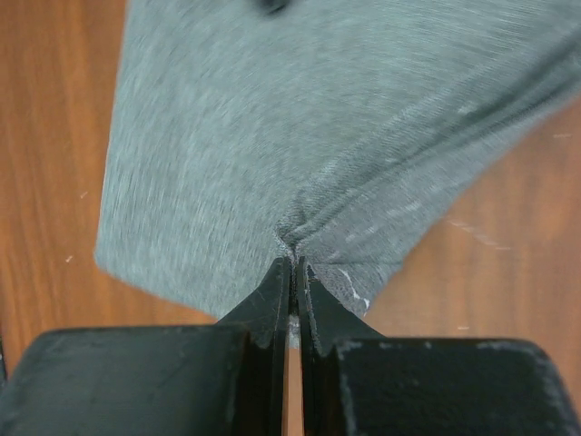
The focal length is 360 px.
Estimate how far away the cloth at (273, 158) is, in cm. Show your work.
Actual size ~ 23.8 cm
Edges: (107, 158), (497, 158)
Size in pixels = 497 - 107 = 390 px
Depth = focal length * actual size / size in pixels = 360 * 23.8 / 390 = 22.0 cm
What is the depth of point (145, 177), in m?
0.231
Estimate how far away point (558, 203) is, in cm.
19.1
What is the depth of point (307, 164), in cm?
20.9
